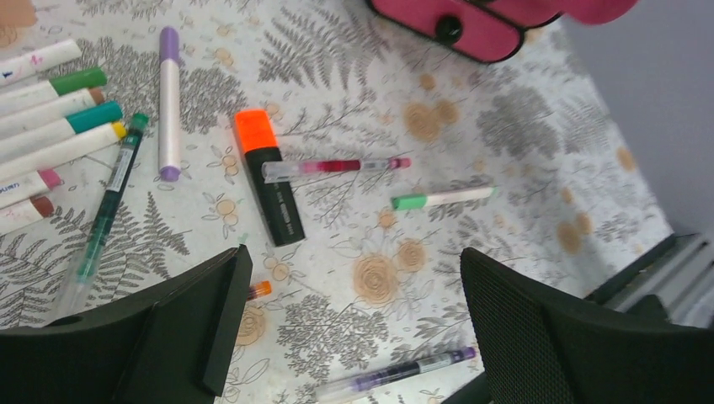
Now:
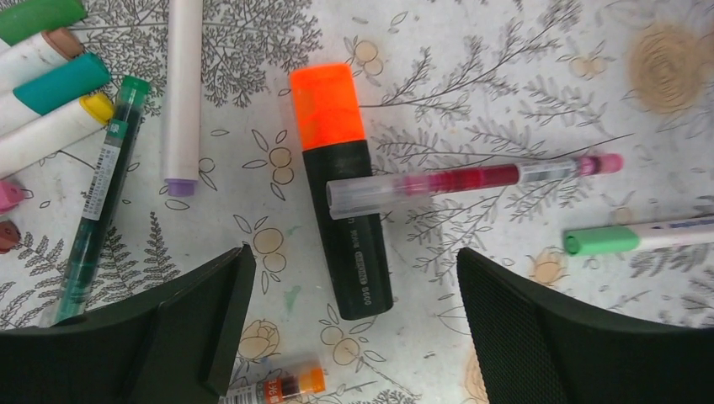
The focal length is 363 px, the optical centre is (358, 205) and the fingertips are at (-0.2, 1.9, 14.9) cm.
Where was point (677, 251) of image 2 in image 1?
[449, 207]
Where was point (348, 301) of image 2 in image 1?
[279, 231]
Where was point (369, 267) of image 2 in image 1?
[289, 212]
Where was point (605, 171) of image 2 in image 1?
[403, 166]
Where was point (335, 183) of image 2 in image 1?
[266, 164]
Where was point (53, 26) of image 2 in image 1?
[91, 85]
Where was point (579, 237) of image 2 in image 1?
[398, 198]
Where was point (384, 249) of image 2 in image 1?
[296, 207]
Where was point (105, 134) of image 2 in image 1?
[120, 145]
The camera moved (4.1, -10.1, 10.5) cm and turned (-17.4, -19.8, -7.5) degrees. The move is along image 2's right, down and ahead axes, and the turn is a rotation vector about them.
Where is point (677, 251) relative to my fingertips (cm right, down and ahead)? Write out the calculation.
Match in image 1: (449, 207)
Lens distortion: small
Corrected for the turn = (449, 207) rotated by (17.4, 19.8, 7.5) degrees = (617, 107)
Shift in y = 107 − 251 = -144 px
Pixels from centre = 107 − 205 = -98 px
Depth = (focal length × move down − pixels from centre × move ahead) ÷ shift = (363 × (-10.1) − (-98) × 10.5) ÷ (-144) = (-3666.3 − (-1029)) ÷ (-144) = -2637.3 ÷ (-144) = 18.3 cm
Right of the camera ≈ 16.3 cm
Down from the camera ≈ 2.3 cm
From the fingertips = (right, down, depth) − fingertips = (16.3, 2.3, 18.3) − (-0.2, 1.9, 14.9) = (16.5, 0.4, 3.4) cm
Between the fingers? no
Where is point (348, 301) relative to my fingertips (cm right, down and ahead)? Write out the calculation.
Match in image 1: (279, 231)
Lens distortion: small
Corrected for the turn = (279, 231) rotated by (17.4, 19.8, 7.5) degrees = (411, 116)
Shift in y = 116 − 301 = -185 px
Pixels from centre = 116 − 205 = -89 px
Depth = (focal length × move down − pixels from centre × move ahead) ÷ shift = (363 × (-10.1) − (-89) × 10.5) ÷ (-185) = (-3666.3 − (-934.5)) ÷ (-185) = -2731.8 ÷ (-185) = 14.8 cm
Right of the camera = (x − centre x) × depth ÷ focal length = (348 − 358) × 14.8 ÷ 363 = -0.4 cm
Down from the camera = (y − centre y) × depth ÷ focal length = (301 − 205) × 14.8 ÷ 363 = 3.9 cm
From the fingertips = (right, down, depth) − fingertips = (-0.4, 3.9, 14.8) − (-0.2, 1.9, 14.9) = (-0.2, 2.0, -0.1) cm
Between the fingers? maybe
